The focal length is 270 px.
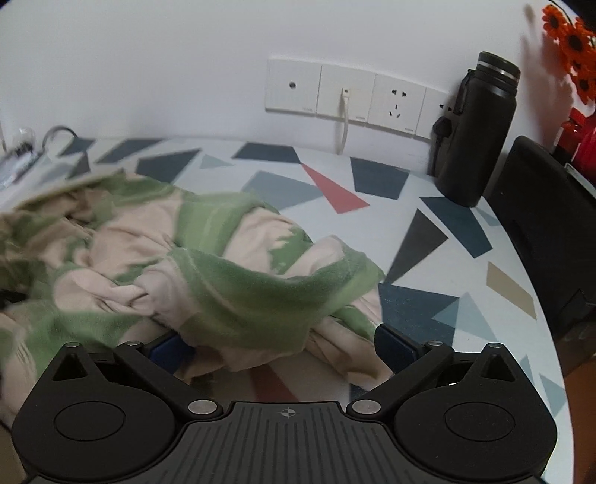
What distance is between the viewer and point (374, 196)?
1.204ft

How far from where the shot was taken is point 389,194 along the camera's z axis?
1.233 feet

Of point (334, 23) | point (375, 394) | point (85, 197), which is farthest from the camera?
point (334, 23)

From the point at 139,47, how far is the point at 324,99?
0.36 metres

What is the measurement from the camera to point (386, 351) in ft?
0.39

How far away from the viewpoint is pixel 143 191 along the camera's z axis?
0.28 metres

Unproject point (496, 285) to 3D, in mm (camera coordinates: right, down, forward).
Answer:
(257, 32, 264)

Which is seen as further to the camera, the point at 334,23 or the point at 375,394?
the point at 334,23

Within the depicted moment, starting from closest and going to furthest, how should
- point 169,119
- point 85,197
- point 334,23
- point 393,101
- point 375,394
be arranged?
point 375,394
point 85,197
point 334,23
point 393,101
point 169,119

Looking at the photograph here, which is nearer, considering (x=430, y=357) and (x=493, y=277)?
(x=430, y=357)

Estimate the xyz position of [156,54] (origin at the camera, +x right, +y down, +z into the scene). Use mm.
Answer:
(-230, -367, 356)

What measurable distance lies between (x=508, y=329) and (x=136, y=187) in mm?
448

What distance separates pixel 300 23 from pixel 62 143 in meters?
0.61

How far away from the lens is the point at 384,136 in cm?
43.2

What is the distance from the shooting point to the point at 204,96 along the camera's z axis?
16.71 inches

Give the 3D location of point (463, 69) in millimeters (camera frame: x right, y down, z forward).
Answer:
(299, -317, 310)

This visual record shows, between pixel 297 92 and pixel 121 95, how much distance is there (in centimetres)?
35.8

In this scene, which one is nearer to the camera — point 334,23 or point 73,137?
point 334,23

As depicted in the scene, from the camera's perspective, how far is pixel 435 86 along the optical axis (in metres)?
0.35

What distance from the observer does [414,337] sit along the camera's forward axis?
0.21 meters

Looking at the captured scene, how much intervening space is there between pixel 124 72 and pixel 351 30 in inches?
16.61

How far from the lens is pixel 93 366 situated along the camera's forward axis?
65 millimetres

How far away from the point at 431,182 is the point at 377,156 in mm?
108
